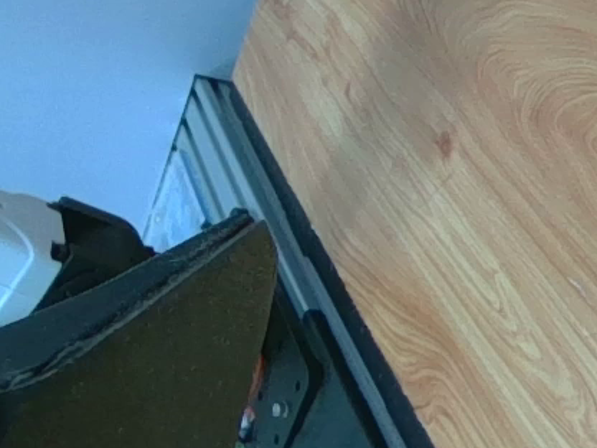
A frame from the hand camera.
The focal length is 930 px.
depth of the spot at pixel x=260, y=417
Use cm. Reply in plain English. The spot at pixel x=260, y=417 appears at a camera distance of 62.2 centimetres.
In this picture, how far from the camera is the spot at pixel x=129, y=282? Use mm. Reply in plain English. The z-distance from the camera to the spot at pixel x=129, y=282 is 121 millimetres.
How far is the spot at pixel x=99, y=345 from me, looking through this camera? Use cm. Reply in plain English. The spot at pixel x=99, y=345 sits 10.2 centimetres from the camera.
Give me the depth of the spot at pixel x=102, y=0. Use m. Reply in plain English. The range from the camera to the spot at pixel x=102, y=0 is 0.825 metres.
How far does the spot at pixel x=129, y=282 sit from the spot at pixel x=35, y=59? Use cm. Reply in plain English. The 3D distance between the spot at pixel x=35, y=59 and the spot at pixel x=129, y=282 comes to 77.0 centimetres.
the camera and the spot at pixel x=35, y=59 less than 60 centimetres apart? No
